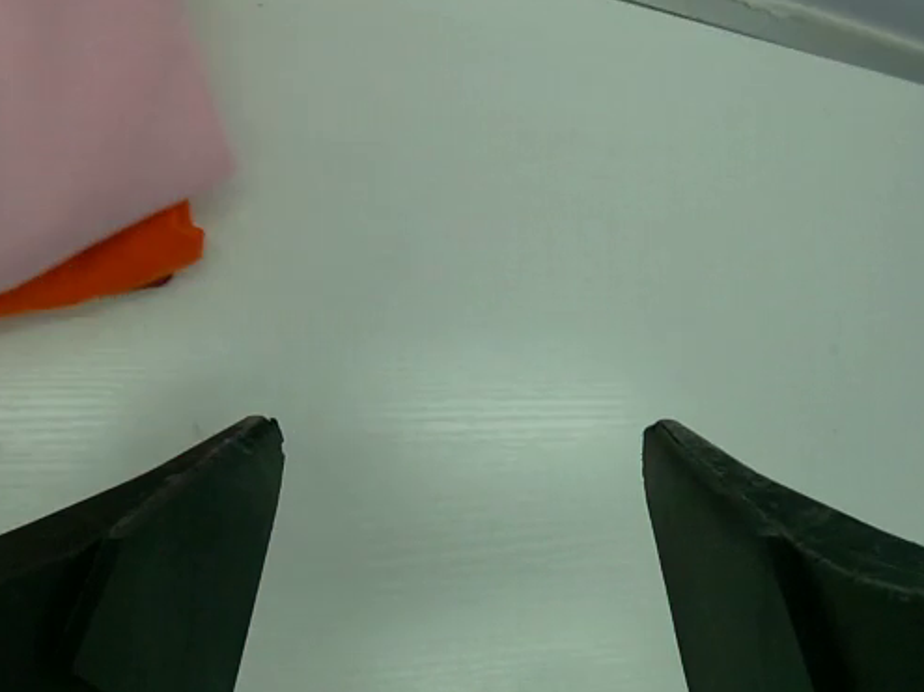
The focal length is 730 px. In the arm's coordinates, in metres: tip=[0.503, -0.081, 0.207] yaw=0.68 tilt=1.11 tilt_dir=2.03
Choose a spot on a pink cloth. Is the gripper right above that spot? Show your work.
Pink cloth: pixel (53, 116)
Where the gripper would land: (311, 455)
Gap right in the image ≈ -0.098 m
Gap up in the image ≈ 0.105 m
Image right, in the arm's axes = (cos(yaw), sin(yaw)) = (cos(0.68), sin(0.68)) = (0.778, 0.629)
Image up, in the arm's axes = (-sin(yaw), cos(yaw)) = (-0.629, 0.778)
Move = gap right · image right + gap up · image up = -0.098 · (0.778, 0.629) + 0.105 · (-0.629, 0.778) = (-0.142, 0.020) m
Target = tip + move = (0.503, -0.081) + (-0.142, 0.020) = (0.361, -0.061) m
Distance to move = √((-0.142)² + 0.020²) = 0.143 m
Lined up (within 0.02 m)? 0.143 ≥ 0.02, so no
